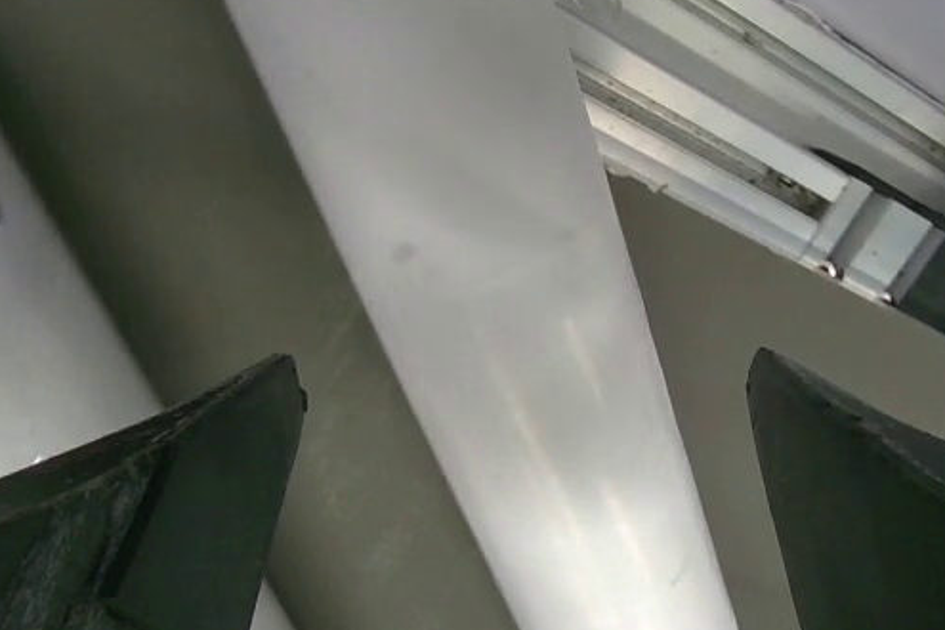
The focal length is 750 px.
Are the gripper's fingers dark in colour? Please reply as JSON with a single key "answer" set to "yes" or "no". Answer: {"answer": "yes"}
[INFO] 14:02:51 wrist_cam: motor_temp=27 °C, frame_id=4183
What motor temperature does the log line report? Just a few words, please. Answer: 27 °C
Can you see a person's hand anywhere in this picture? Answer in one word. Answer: No
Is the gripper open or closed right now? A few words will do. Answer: It's open
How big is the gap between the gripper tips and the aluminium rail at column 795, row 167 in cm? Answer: My estimate: 14.2 cm.
